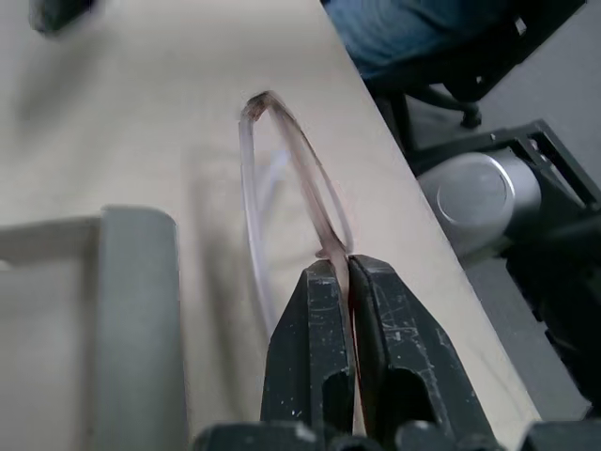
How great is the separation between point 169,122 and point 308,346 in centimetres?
12.6

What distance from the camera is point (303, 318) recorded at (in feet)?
0.235

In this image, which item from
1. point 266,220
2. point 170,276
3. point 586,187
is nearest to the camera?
point 170,276

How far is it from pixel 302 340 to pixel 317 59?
157 millimetres

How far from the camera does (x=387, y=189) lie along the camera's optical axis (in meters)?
0.157

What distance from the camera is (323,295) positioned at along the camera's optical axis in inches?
3.00

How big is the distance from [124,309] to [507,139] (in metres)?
0.953

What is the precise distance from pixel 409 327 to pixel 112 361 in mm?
71

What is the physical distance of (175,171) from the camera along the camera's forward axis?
14.8cm

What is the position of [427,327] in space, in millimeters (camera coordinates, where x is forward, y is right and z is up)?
(68, 24, -18)

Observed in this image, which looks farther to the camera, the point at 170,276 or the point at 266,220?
the point at 266,220

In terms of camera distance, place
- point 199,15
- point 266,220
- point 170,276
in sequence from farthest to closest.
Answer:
point 199,15, point 266,220, point 170,276

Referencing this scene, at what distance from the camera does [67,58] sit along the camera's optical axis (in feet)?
0.534

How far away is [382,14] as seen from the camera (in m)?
0.598

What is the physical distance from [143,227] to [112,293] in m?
0.020

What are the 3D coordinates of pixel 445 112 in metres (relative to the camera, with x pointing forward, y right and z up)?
(1.000, 0.395, 0.313)

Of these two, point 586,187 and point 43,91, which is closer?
point 43,91

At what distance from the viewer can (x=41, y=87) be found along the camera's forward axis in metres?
0.155

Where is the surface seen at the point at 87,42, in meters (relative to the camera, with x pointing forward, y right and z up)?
(0.168, -0.097, 0.085)

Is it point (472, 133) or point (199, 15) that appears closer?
point (199, 15)

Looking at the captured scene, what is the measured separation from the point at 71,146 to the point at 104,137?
0.013m

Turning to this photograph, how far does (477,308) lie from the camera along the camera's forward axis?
13.7 cm

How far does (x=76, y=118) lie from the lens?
152 mm
